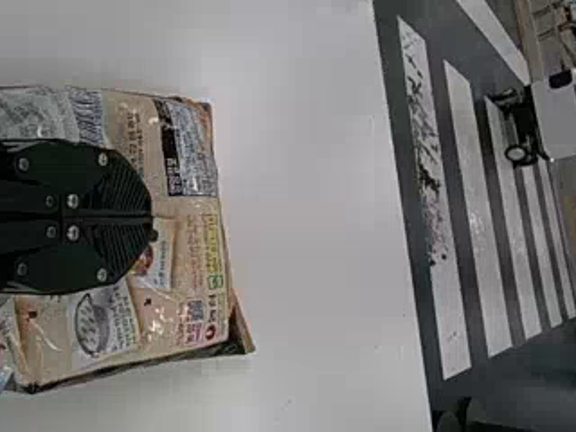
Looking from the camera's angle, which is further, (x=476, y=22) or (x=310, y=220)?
(x=476, y=22)

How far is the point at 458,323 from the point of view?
243.4 cm

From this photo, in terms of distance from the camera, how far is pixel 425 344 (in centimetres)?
208.3

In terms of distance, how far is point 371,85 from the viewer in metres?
0.507

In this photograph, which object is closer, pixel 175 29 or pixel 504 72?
pixel 175 29

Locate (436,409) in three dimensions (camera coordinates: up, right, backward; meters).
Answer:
(-1.004, 0.767, -2.049)

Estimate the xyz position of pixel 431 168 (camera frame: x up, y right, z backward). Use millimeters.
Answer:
(307, 914, -2542)

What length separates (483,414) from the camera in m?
2.420

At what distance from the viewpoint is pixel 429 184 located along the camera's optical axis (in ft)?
8.090

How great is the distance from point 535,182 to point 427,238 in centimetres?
321.8

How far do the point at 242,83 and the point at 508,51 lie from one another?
18.883 ft

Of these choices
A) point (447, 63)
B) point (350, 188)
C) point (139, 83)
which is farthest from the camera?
point (447, 63)

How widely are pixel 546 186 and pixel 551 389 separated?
2.622 m

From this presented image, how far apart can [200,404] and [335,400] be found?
145 mm

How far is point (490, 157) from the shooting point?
3.546 m

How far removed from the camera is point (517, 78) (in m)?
5.041

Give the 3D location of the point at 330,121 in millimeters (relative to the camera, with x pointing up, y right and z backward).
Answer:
(103, 45, -426)

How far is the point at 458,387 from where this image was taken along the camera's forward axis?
2.275 m

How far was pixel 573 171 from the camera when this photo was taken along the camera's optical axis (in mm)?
6452

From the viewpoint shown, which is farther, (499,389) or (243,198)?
(499,389)

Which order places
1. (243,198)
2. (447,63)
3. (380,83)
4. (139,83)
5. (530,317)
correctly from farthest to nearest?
(530,317)
(447,63)
(380,83)
(243,198)
(139,83)

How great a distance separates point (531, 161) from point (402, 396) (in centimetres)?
432.5

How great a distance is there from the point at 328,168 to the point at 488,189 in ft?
11.059
